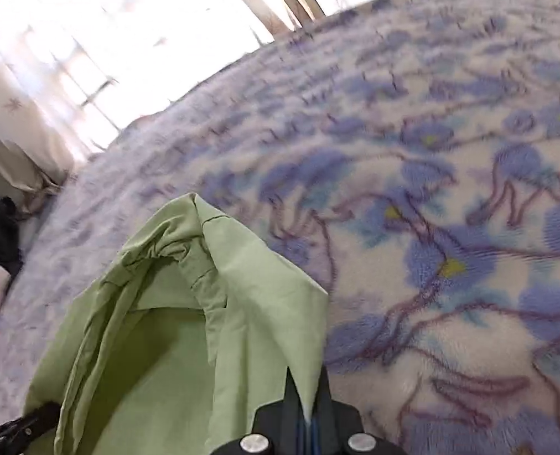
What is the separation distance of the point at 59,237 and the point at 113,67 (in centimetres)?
60.1

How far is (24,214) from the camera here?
3.326 feet

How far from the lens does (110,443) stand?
0.578ft

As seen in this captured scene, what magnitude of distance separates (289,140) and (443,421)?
29.0cm

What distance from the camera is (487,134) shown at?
22.6cm

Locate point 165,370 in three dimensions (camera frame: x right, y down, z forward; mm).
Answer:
(-73, 86, 188)

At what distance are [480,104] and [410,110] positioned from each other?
0.217 ft

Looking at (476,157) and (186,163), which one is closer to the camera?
(476,157)

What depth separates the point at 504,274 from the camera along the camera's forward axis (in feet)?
0.516

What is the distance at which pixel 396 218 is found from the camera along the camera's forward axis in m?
0.221

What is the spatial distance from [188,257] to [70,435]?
0.538ft

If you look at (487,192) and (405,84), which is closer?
(487,192)

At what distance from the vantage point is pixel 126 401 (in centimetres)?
18.7

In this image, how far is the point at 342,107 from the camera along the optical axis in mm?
355

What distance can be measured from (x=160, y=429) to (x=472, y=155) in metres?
0.283

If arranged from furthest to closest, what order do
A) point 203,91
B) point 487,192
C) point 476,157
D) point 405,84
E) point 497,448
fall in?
point 203,91 > point 405,84 > point 476,157 > point 487,192 > point 497,448

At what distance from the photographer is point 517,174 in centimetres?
19.1

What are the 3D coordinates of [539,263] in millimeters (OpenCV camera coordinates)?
(145, 14, 149)

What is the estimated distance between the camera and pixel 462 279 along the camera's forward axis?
6.73 inches

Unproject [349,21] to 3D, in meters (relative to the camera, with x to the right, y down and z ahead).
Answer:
(0.128, -0.424, 0.586)

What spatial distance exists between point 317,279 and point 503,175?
15.1 centimetres

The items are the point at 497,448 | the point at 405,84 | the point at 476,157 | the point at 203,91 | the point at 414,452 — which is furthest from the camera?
the point at 203,91

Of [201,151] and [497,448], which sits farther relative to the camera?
[201,151]
